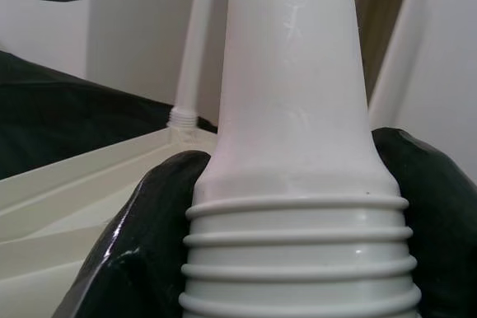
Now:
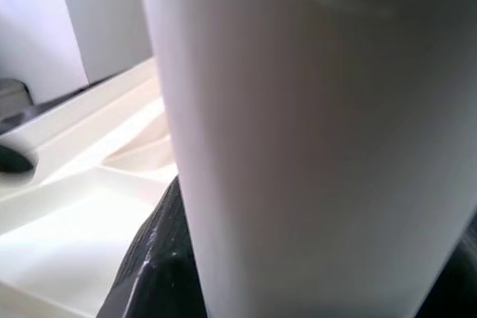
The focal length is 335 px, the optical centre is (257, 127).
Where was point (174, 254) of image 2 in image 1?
on the gripper
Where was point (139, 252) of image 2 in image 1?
on the gripper
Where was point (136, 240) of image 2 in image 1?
on the gripper
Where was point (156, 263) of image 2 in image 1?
on the gripper
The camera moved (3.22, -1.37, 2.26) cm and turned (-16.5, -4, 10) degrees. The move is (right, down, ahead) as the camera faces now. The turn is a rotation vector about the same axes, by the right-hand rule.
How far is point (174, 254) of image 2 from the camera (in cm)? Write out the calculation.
Same point in image 1: it moves with the camera, so can't triangulate
Depth ≈ 6.0 cm
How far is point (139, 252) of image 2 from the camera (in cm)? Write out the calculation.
Same point in image 1: it moves with the camera, so can't triangulate
Depth ≈ 6.1 cm
